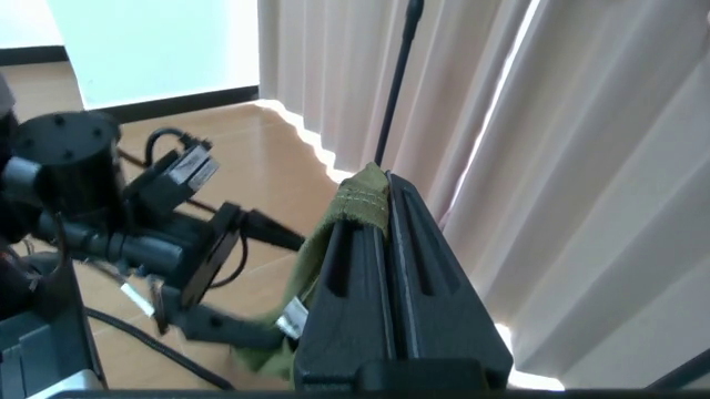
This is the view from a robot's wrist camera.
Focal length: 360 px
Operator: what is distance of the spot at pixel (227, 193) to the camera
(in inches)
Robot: ~55.6 inches
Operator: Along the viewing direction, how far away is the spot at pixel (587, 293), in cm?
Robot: ~80.3 centimetres
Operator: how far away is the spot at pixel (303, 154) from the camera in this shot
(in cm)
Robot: ~161.3 centimetres
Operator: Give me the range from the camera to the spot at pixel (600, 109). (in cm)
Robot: ~64.1 centimetres
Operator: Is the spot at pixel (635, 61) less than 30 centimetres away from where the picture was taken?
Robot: no
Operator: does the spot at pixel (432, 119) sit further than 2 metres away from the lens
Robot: no
